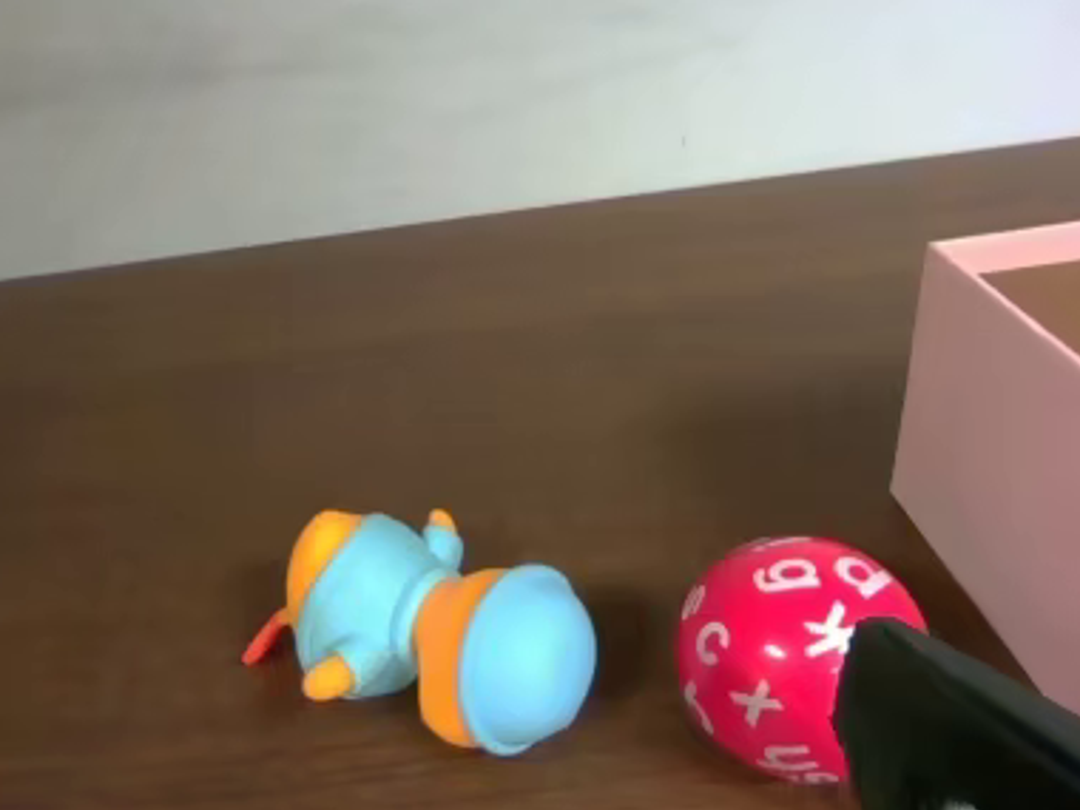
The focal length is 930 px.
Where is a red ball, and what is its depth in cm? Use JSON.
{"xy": [777, 603], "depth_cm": 23.8}
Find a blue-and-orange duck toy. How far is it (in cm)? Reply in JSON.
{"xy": [484, 632], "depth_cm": 25.4}
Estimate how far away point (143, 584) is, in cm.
36.0
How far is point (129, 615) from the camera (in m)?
0.347
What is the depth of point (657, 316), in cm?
47.0
